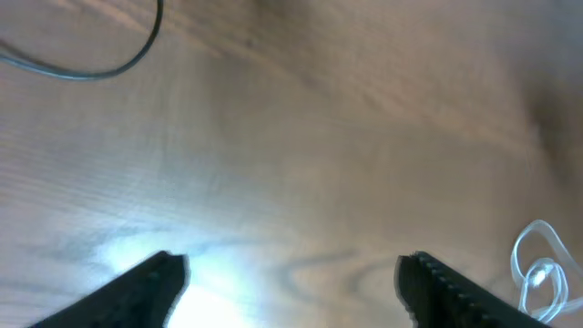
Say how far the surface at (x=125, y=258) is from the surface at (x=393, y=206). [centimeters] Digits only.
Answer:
31.1
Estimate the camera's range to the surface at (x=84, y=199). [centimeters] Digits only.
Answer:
27.4
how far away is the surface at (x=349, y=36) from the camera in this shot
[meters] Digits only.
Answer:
0.351
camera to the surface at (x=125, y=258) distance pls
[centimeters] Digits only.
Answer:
28.7
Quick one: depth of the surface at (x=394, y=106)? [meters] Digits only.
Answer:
0.376
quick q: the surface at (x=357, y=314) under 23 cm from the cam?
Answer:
nope
